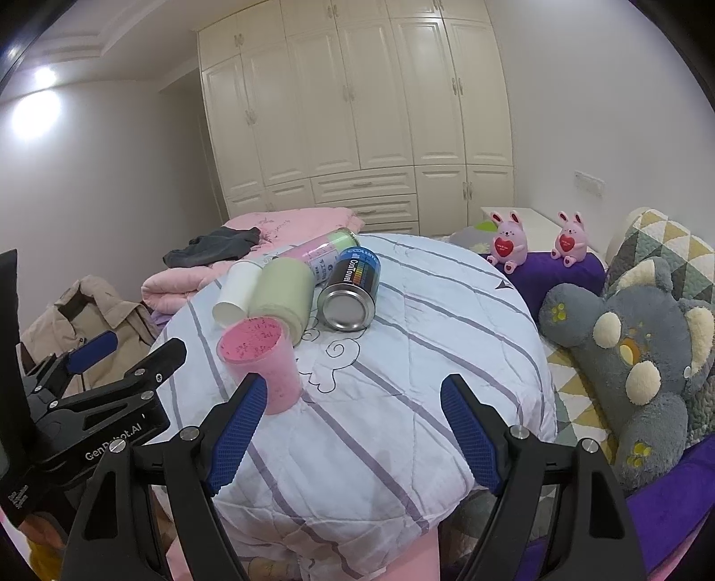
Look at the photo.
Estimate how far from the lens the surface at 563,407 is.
~48 centimetres

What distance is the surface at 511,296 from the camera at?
~33 centimetres

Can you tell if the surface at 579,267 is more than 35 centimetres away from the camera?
yes

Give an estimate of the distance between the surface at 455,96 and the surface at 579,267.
~163 centimetres

